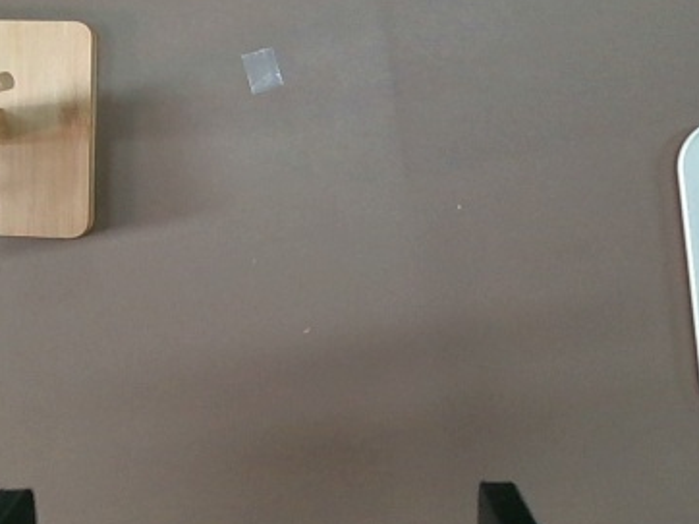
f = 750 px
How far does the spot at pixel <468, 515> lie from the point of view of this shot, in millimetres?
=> 569 millimetres
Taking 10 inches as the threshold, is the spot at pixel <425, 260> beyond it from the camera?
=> yes
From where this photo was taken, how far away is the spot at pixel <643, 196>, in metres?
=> 0.547 metres
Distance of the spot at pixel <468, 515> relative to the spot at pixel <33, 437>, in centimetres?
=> 33.3 centimetres
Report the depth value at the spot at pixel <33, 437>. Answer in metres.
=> 0.566 metres
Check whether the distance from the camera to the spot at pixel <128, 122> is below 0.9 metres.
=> yes
